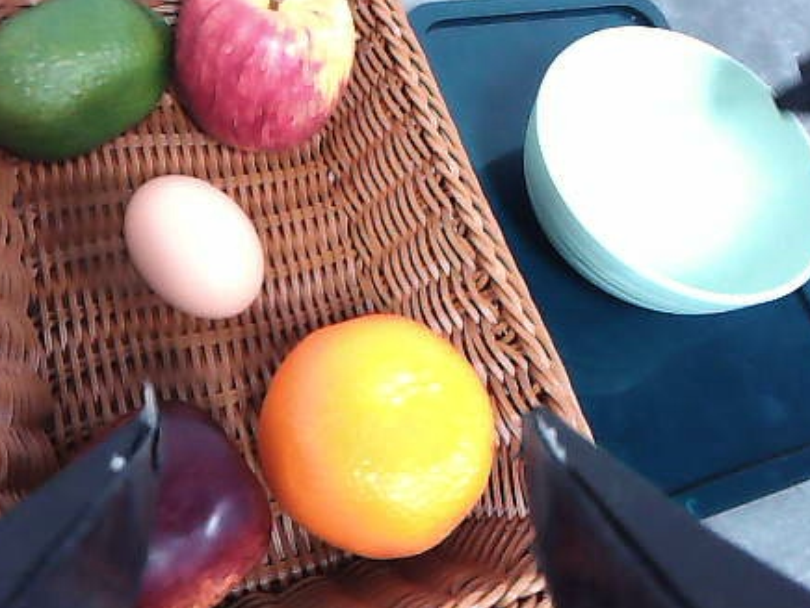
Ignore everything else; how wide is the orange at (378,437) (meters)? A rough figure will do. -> 0.08 meters or so.
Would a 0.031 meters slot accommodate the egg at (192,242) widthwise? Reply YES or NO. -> NO
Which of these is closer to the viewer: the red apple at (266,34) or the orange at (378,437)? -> Pretty sure it's the orange.
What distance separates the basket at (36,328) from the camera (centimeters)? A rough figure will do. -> 30 centimeters.
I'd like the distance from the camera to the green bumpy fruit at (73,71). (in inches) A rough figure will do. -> The green bumpy fruit at (73,71) sits about 12 inches away.
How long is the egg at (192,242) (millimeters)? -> 58 millimeters end to end.
